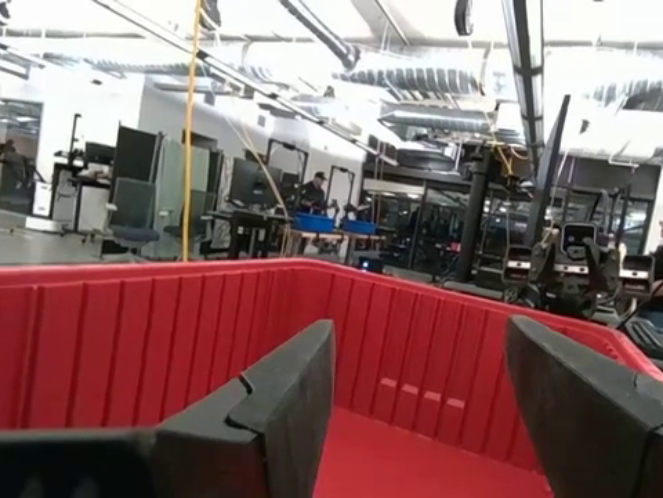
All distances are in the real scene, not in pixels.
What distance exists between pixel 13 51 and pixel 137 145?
5.932ft

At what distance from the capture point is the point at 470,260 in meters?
1.25

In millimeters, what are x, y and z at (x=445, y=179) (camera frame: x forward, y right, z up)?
(5801, 1513, 921)

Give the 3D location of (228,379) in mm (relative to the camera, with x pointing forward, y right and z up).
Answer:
(528, -117, -151)

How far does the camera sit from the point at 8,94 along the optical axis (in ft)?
18.42

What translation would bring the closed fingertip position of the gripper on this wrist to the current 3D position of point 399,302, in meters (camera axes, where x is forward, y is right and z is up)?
(0.451, 0.066, -0.047)

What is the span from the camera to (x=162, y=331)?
0.43 metres

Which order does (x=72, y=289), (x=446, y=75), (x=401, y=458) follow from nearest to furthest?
(x=72, y=289) < (x=401, y=458) < (x=446, y=75)

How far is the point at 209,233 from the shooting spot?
19.452 ft

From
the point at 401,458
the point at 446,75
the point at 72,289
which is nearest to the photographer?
the point at 72,289

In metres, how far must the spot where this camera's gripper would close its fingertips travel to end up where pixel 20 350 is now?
0.32

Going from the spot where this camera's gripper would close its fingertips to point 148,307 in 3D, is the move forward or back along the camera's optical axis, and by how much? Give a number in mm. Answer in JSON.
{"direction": "forward", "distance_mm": 302}

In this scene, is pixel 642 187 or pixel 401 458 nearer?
pixel 401 458

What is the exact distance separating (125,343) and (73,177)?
5.88 metres

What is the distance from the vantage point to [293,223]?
467.0 cm

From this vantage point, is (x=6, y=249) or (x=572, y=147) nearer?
(x=6, y=249)

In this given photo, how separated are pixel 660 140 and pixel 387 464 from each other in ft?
20.56

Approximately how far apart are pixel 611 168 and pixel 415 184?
256.4cm

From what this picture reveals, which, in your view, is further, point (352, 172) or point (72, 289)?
point (352, 172)

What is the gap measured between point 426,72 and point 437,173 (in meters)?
1.70

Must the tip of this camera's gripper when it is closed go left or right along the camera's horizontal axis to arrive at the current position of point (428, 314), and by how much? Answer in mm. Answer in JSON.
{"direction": "right", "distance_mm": 100}

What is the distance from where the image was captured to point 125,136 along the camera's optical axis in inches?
205.46

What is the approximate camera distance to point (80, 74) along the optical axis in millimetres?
5748

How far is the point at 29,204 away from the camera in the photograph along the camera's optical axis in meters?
5.59

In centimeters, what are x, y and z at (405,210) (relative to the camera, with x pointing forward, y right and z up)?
(578.9, 97.6, 49.5)

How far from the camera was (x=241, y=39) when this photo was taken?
198.98 inches

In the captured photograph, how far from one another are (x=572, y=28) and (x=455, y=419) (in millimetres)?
4345
